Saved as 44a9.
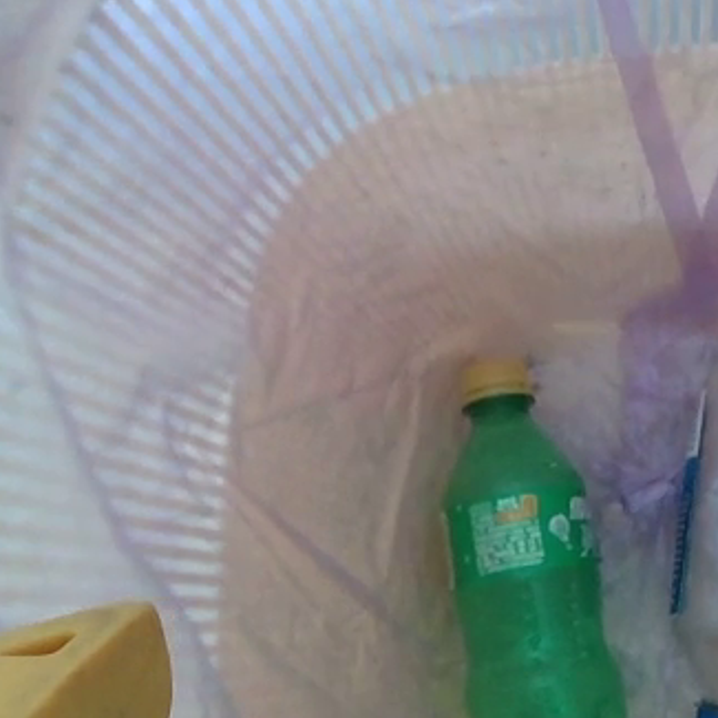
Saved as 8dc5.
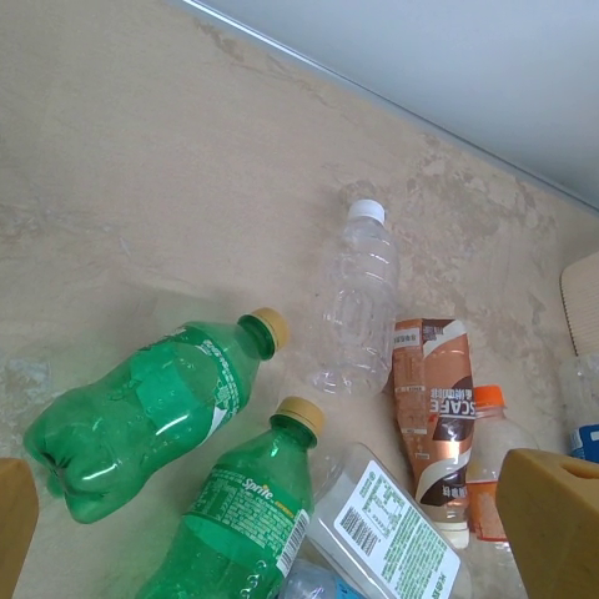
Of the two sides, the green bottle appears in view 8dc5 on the left.
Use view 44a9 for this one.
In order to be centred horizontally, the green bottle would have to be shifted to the left.
